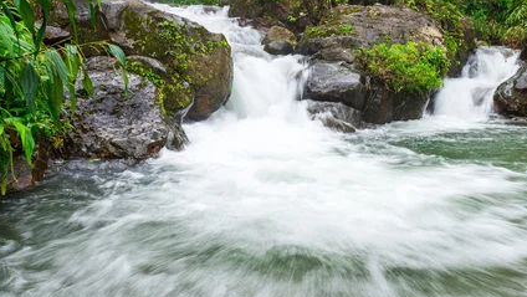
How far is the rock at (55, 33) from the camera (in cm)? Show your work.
Opposite edges: (43, 35), (71, 35)
Real size ≈ 32.5 cm
Apparent size = 71 − 43 = 28 px
Focal length ≈ 400 px
Distance = focal length × real size ÷ apparent size = 400 × 32.5 ÷ 28 = 464.3 cm
